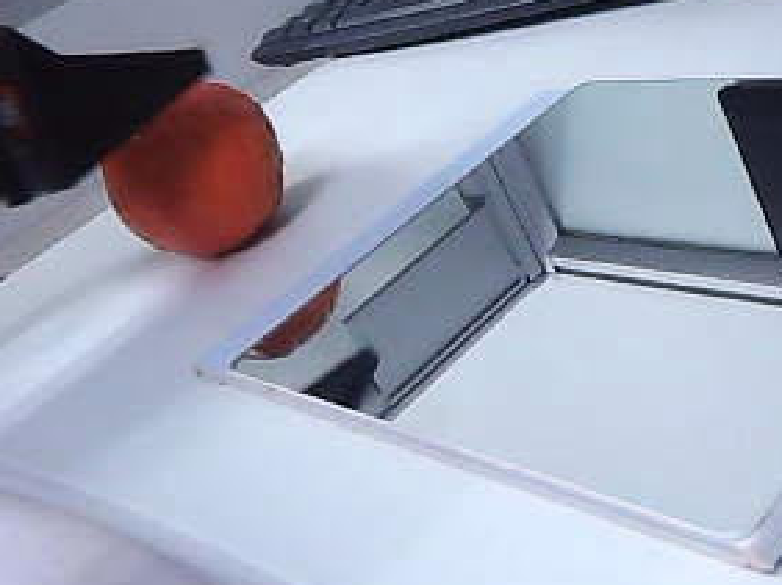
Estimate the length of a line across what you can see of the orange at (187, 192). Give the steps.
Real size ≈ 7.3 cm
Opposite edges: (139, 234), (270, 123)
Size in the image = √((270 − 139)² + (234 − 123)²) = 172 px
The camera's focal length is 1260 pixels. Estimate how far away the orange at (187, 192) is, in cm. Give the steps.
Distance = focal length × real size / size in the image = 1260 × 7.3 / 172 = 53.5 cm
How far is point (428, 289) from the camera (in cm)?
43.5
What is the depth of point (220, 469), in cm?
38.9
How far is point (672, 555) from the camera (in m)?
0.28
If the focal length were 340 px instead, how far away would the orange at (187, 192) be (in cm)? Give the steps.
Distance = focal length × real size / size in the image = 340 × 7.3 / 172 = 14.4 cm
